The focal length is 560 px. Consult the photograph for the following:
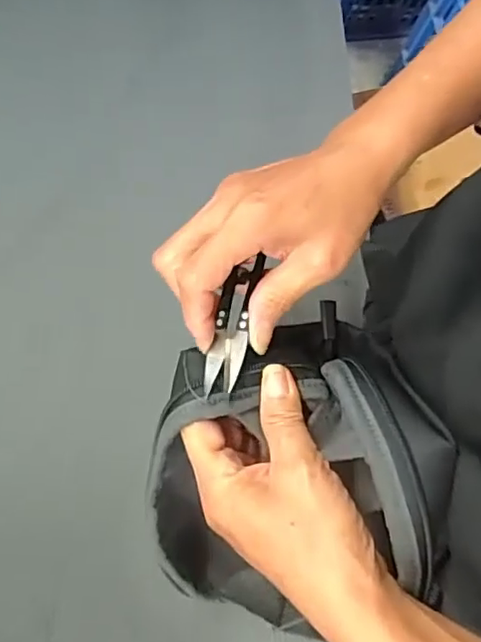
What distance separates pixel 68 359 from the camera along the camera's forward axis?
540mm

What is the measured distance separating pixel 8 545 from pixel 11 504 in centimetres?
3.3

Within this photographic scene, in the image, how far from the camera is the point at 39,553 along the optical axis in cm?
48.8

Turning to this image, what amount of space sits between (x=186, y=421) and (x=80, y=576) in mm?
292

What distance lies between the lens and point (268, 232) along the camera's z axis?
251mm

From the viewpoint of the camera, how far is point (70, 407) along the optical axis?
0.537 m

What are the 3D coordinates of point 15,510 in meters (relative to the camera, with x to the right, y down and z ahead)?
(-0.200, 0.162, 0.495)

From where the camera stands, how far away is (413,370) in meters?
0.333

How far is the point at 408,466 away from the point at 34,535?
36.0 centimetres

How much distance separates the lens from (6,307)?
515 mm

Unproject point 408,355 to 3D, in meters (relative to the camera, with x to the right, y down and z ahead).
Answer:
(0.090, 0.016, 0.333)

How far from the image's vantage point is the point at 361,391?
11.13 inches

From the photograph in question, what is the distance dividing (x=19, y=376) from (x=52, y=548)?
0.152m

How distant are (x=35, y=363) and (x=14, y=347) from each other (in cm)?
2.5

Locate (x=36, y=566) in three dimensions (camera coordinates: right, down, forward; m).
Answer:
(-0.175, 0.201, 0.482)

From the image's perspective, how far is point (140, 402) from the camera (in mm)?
554

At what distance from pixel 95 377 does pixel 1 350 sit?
0.094 m

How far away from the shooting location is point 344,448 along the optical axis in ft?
0.901
